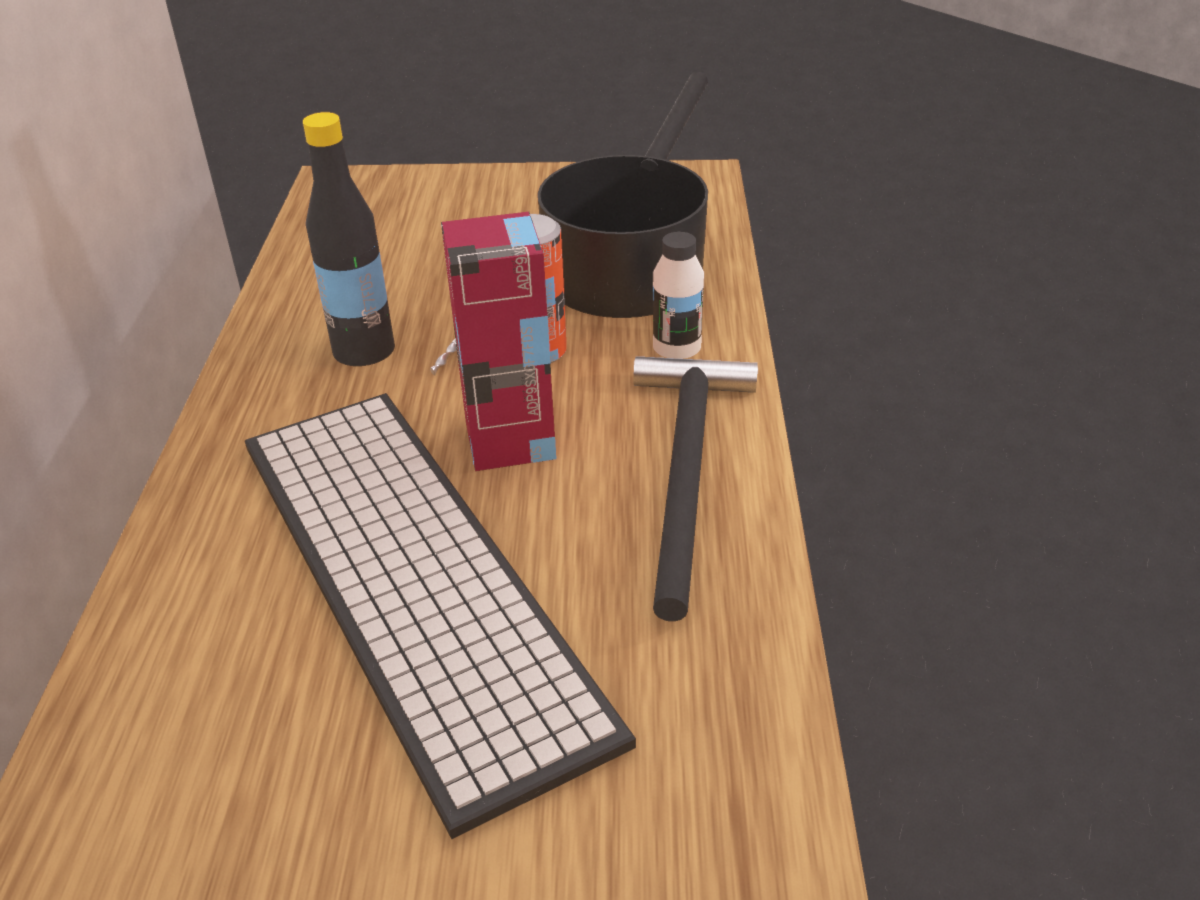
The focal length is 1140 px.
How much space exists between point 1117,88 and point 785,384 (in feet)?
6.175

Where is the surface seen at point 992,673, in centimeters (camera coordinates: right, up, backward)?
(59.6, -33.9, -173.6)

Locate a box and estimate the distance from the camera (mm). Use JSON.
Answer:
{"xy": [501, 338], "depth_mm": 880}

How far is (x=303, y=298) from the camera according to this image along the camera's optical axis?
1.177m

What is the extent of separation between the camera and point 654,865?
676 millimetres

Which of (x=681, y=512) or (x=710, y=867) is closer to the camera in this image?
(x=710, y=867)

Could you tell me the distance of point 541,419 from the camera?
0.937 metres

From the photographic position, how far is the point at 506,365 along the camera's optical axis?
0.897 metres

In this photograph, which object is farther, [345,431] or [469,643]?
[345,431]

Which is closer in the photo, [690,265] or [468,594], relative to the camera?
[468,594]

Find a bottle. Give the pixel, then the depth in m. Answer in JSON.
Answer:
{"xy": [345, 251], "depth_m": 1.004}

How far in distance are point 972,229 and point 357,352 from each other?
211.2 cm

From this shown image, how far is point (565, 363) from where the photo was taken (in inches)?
42.37

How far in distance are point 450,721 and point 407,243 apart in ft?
2.197

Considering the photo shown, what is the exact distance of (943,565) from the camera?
6.281 ft

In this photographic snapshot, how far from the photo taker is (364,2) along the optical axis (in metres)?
4.210

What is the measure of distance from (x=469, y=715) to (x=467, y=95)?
3061 mm

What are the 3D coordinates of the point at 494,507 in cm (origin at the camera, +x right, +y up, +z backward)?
(-8.5, -4.6, -92.3)

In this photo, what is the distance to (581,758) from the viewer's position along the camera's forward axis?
71.8 cm
